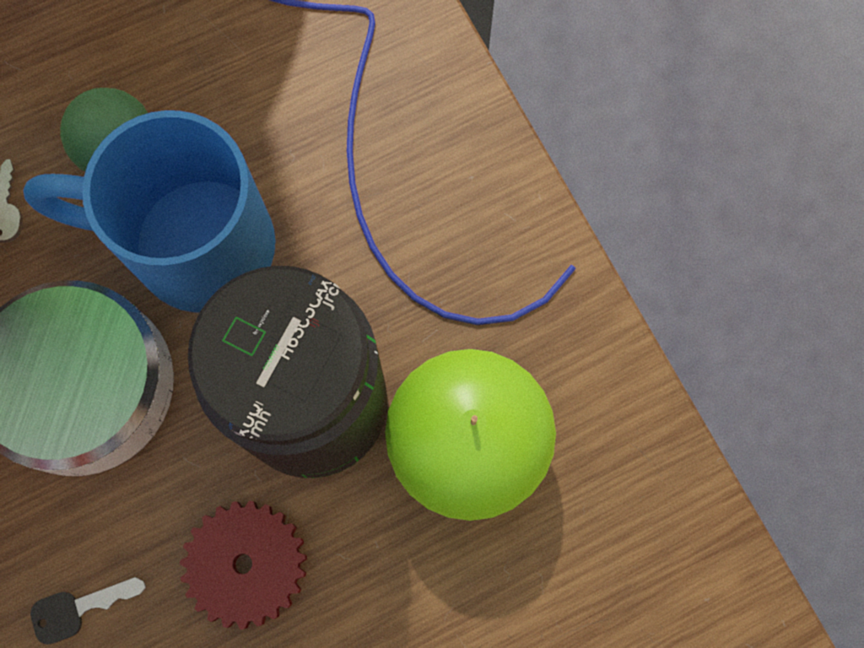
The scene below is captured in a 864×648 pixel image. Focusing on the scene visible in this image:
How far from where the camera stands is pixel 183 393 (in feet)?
1.546

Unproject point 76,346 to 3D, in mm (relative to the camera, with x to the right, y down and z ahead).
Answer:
(-156, 10, 441)

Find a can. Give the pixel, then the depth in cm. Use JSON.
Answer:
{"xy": [79, 379], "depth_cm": 43.7}

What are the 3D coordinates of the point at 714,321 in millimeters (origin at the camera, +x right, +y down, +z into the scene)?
(294, -2, 1048)

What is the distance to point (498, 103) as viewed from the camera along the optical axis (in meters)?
0.508

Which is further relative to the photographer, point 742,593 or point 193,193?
point 193,193

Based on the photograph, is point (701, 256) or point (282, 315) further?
point (701, 256)

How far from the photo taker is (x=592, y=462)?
1.521ft

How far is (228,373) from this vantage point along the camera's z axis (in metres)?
0.355

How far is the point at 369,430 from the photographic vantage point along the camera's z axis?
0.422 metres

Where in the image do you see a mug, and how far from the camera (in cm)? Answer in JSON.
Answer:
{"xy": [167, 205], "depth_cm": 49.0}

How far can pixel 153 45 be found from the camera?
0.515 m

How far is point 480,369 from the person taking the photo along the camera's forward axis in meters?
0.412

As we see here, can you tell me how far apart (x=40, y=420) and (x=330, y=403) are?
15.5 centimetres

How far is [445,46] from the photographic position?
0.515 m

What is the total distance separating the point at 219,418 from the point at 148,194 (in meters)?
0.168

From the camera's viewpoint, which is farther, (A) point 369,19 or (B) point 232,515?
(A) point 369,19

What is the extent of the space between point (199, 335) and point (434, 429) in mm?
102

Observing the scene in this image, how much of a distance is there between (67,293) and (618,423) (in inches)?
10.09
